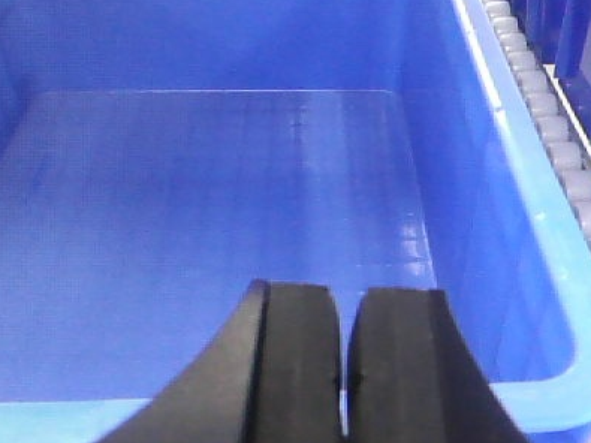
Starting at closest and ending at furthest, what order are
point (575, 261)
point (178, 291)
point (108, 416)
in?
point (108, 416) < point (575, 261) < point (178, 291)

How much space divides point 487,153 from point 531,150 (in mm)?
33

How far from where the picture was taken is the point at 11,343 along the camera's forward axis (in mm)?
407

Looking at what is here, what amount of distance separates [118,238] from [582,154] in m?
0.339

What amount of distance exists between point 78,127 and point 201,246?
0.545ft

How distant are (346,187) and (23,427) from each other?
331mm

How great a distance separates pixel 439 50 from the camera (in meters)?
0.409

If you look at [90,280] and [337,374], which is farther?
[90,280]

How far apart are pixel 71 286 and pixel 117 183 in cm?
9.5

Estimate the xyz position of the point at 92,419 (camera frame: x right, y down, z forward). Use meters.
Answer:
(-0.051, 0.050, 0.194)

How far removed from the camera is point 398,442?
0.088 meters

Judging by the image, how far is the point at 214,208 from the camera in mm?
487

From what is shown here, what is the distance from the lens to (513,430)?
90mm

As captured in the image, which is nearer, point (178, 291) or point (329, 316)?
point (329, 316)

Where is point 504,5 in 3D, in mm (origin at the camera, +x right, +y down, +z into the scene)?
(201, -208, 692)

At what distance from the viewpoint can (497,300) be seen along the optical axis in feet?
0.952

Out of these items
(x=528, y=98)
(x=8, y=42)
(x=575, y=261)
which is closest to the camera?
(x=575, y=261)

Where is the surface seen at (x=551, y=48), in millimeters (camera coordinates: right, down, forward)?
(215, -145, 606)

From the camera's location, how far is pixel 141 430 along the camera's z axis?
84 millimetres

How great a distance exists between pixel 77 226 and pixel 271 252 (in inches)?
4.99

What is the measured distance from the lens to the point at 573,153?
0.546m

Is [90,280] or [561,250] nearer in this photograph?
[561,250]

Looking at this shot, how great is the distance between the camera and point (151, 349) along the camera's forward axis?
401mm
